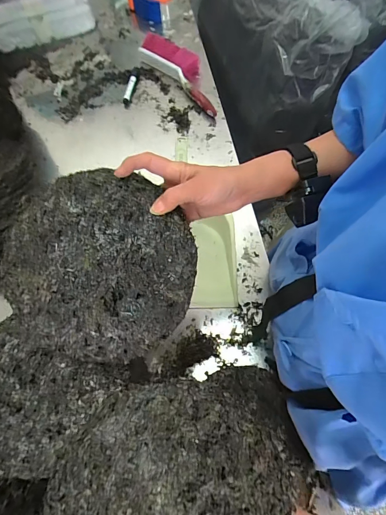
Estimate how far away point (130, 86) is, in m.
0.854
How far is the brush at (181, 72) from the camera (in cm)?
84.5
